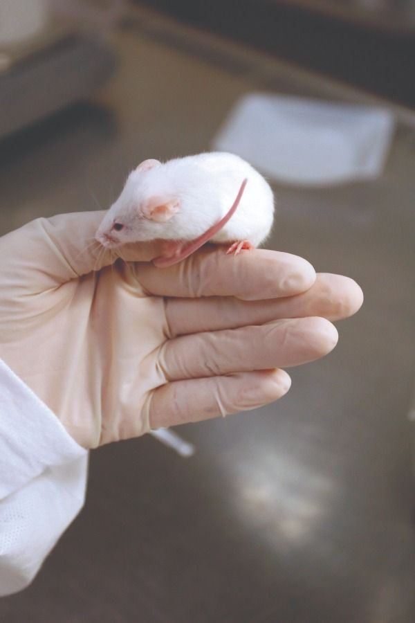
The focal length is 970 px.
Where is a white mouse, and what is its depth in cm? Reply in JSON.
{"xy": [191, 206], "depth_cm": 37.5}
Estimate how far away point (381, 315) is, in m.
0.511
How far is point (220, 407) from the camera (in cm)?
39.9
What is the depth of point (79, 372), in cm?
41.2
